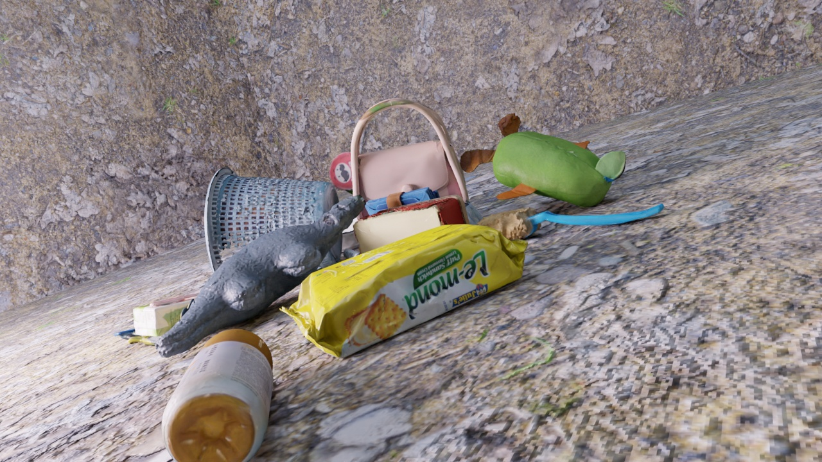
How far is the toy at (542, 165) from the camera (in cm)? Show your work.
Edges: (465, 151), (603, 199)
Real span parallel to the image plane ≈ 23.1 cm
Span in pixels = √((603 - 465)² + (199 - 151)²) = 146 px
Focal length ≈ 590 px
Distance = focal length × real span / span in pixels = 590 × 23.1 / 146 = 93.3 cm
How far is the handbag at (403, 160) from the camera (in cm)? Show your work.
Edges: (351, 171), (463, 171)
Real span parallel to the image plane ≈ 18.5 cm
Span in pixels = 463 - 351 = 112 px
Distance = focal length × real span / span in pixels = 590 × 18.5 / 112 = 97.5 cm
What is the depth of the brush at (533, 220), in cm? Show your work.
Edges: (496, 229), (663, 204)
Real span parallel to the image plane ≈ 22.3 cm
Span in pixels = √((663 - 496)² + (229 - 204)²) = 169 px
Distance = focal length × real span / span in pixels = 590 × 22.3 / 169 = 77.9 cm
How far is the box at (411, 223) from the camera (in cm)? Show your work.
Edges: (355, 237), (465, 205)
Real span parallel to the image plane ≈ 16.5 cm
Span in pixels = √((465 - 355)² + (237 - 205)²) = 115 px
Distance = focal length × real span / span in pixels = 590 × 16.5 / 115 = 84.7 cm
